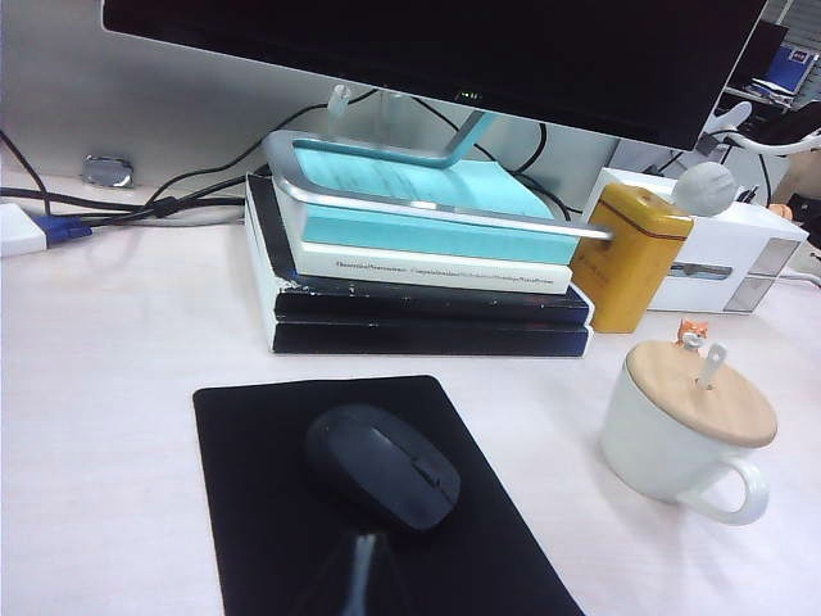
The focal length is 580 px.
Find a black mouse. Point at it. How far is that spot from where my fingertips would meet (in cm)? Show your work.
Where the fingertips would meet: at (364, 543), depth ≈ 9.5 cm
Black mouse: at (381, 465), depth ≈ 32.8 cm
Forward = object depth - fingertip depth = 32.8 - 9.5 = 23.3 cm
Right of the fingertips ≈ -1.3 cm
Down from the fingertips ≈ 5.0 cm
Distance = √(forward² + right² + down²) = √(23.3² + (-1.3)² + 5.0²) = 23.9 cm
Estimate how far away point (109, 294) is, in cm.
44.3
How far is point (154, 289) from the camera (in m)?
0.46
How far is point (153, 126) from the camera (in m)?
0.58
